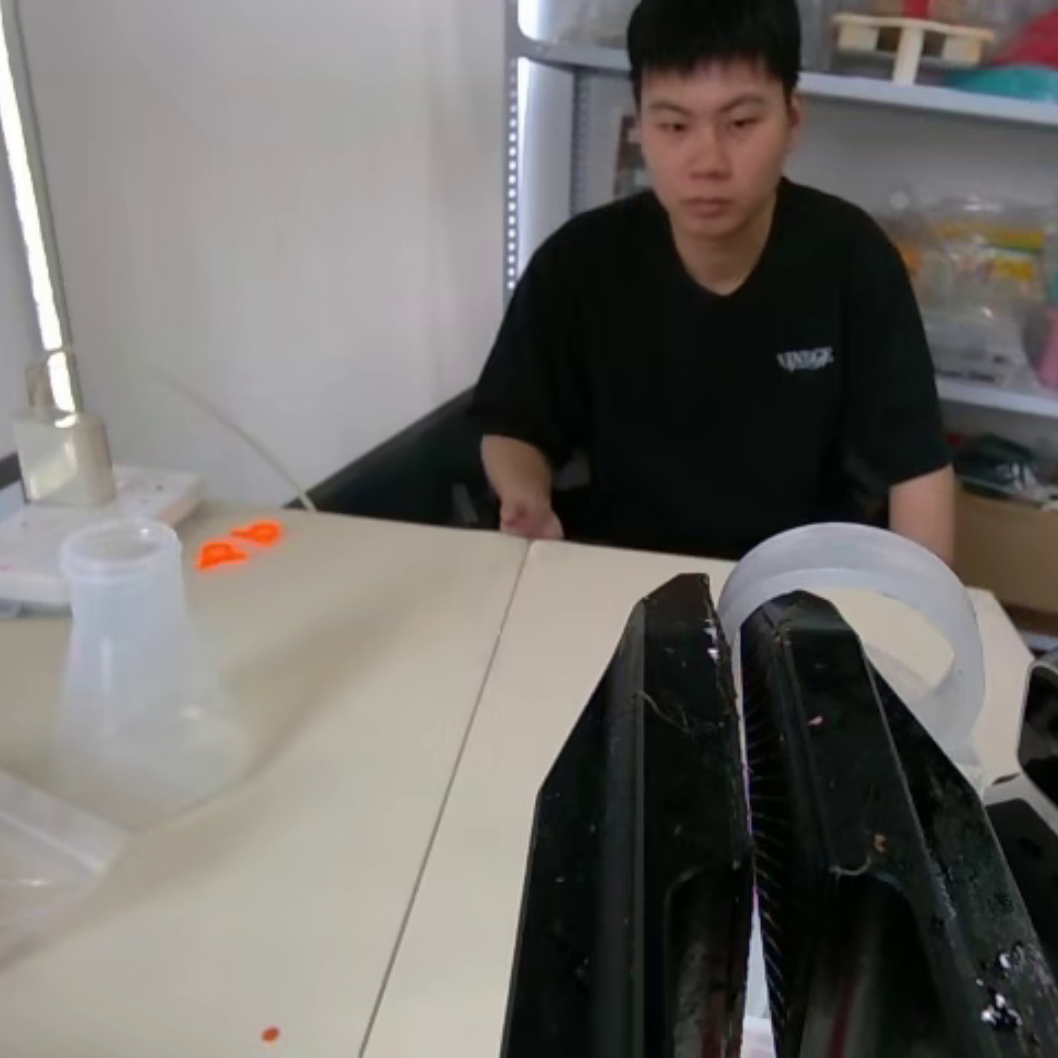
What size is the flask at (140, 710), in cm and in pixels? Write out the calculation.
Real span ≈ 14.2 cm
Edges: (84, 528), (172, 812)
Apparent span = √((172 - 84)² + (812 - 528)²) = 297 px
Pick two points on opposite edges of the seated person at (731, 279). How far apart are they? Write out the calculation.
Real span ≈ 43.4 cm
Edges: (522, 277), (908, 281)
Apparent span = √((908 - 522)² + (281 - 277)²) = 386 px
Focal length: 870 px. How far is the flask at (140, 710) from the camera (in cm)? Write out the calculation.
Depth = focal length × real span / apparent span = 870 × 14.2 / 297 = 41.6 cm
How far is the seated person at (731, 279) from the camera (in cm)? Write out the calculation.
Depth = focal length × real span / apparent span = 870 × 43.4 / 386 = 97.8 cm
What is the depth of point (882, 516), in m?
1.062
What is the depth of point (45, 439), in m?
0.599
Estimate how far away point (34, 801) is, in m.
0.362
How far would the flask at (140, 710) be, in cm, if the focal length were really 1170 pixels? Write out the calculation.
Depth = focal length × real span / apparent span = 1170 × 14.2 / 297 = 55.9 cm
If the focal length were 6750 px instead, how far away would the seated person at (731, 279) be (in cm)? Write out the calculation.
Depth = focal length × real span / apparent span = 6750 × 43.4 / 386 = 758.9 cm
